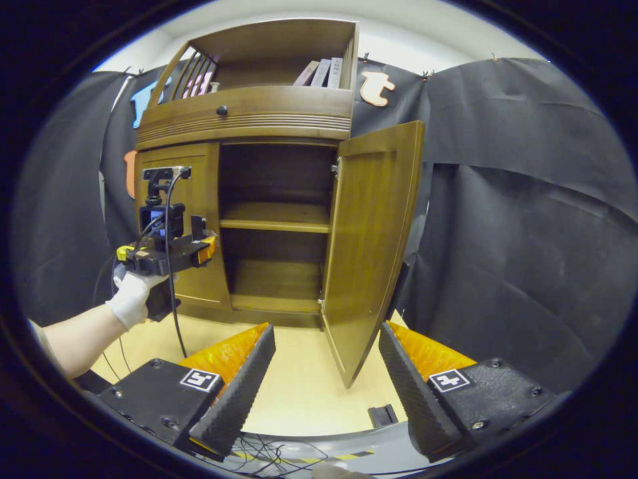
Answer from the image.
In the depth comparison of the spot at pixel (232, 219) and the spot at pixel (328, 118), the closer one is the spot at pixel (328, 118).
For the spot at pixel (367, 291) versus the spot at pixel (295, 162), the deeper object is the spot at pixel (295, 162).
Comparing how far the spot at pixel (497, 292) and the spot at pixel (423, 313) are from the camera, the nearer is the spot at pixel (497, 292).
